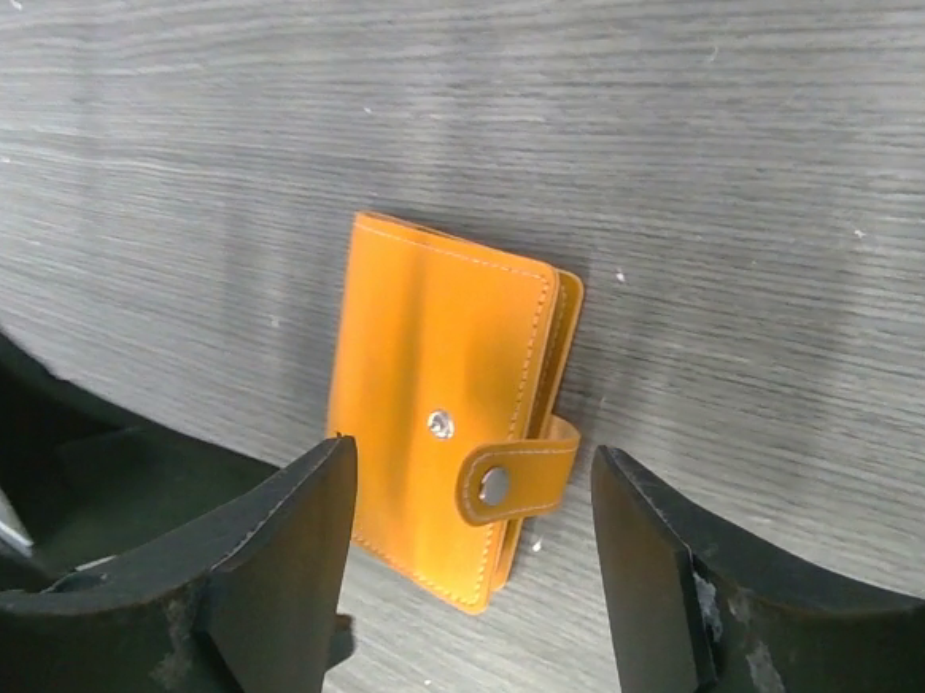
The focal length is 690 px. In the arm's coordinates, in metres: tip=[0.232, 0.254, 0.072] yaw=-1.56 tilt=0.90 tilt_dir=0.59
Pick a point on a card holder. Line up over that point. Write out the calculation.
Card holder: pixel (460, 310)
Spot straight below the gripper: (533, 435)
Error right in the picture ~ -0.025 m
Error up in the picture ~ 0.030 m
Picture right, in the arm's axes = (cos(yaw), sin(yaw)) = (cos(-1.56), sin(-1.56)) = (0.011, -1.000)
Picture up, in the arm's axes = (-sin(yaw), cos(yaw)) = (1.000, 0.011)
Move = error right * picture right + error up * picture up = -0.025 * (0.011, -1.000) + 0.030 * (1.000, 0.011) = (0.030, 0.025) m
New position = tip + move = (0.232, 0.254) + (0.030, 0.025) = (0.262, 0.279) m
Length of the move = sqrt(0.030**2 + 0.025**2) = 0.039 m
Lined up already (within 0.02 m)? 0.039 >= 0.02, so no
